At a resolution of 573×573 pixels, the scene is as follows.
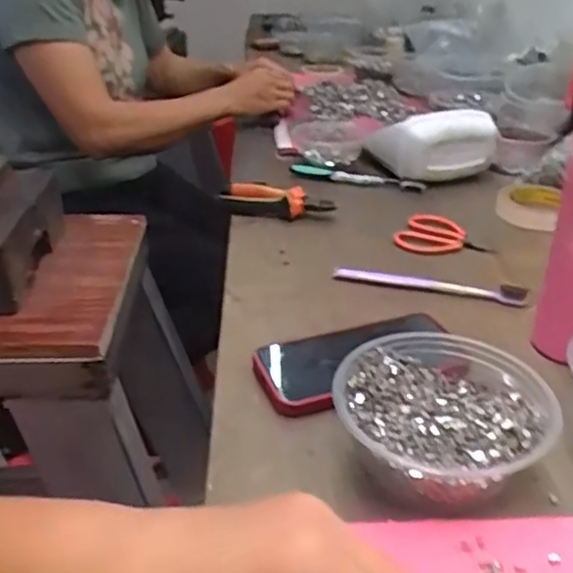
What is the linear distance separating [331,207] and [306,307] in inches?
7.74

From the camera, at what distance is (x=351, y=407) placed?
16.46 inches

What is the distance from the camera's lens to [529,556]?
14.08 inches

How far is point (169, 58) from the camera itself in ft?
4.063

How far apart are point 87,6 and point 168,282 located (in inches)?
18.12

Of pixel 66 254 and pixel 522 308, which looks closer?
pixel 522 308

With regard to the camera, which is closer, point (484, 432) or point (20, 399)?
point (484, 432)

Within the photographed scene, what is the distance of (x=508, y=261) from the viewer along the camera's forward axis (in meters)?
0.689

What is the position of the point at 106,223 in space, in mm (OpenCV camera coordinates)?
(-235, -82, 849)

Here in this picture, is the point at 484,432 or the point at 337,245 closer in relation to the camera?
the point at 484,432

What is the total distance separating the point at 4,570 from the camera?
0.252 meters

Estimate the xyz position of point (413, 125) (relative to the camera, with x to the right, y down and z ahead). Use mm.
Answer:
(169, -214, 867)

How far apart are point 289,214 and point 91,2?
0.584 metres

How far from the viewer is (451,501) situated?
381 millimetres

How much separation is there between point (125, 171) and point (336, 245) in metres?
0.631

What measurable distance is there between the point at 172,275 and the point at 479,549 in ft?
2.544

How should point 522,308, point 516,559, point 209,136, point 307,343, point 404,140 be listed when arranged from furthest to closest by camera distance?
point 209,136, point 404,140, point 522,308, point 307,343, point 516,559

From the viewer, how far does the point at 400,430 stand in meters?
0.404

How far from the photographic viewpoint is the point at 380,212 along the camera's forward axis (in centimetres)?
78.2

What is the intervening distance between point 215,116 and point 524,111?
49.6 centimetres

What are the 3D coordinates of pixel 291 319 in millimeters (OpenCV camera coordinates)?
(5, 31, 610)

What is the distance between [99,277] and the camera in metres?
0.730

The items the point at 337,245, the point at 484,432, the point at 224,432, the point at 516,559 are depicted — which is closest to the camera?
the point at 516,559
